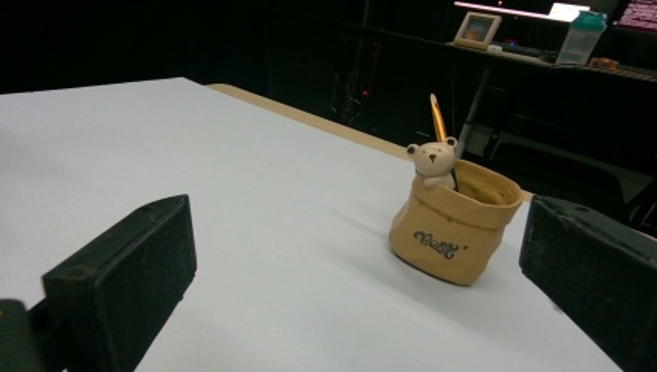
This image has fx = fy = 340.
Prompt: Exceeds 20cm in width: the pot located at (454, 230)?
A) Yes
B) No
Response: B) No

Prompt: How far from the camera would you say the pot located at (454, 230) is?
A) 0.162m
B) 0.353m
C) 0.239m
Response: C) 0.239m

